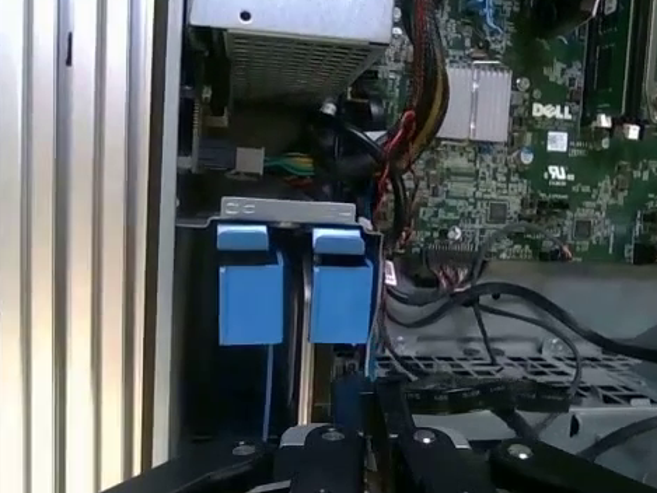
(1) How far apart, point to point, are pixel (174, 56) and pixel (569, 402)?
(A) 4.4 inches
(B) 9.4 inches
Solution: (B) 9.4 inches
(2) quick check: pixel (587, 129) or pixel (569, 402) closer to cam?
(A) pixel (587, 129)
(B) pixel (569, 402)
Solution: (B) pixel (569, 402)
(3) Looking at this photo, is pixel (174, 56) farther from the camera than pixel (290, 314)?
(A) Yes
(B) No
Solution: (B) No
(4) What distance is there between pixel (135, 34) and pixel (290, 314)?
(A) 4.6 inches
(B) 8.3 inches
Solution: (B) 8.3 inches
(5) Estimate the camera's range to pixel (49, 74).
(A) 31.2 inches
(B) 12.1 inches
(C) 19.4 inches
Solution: (B) 12.1 inches
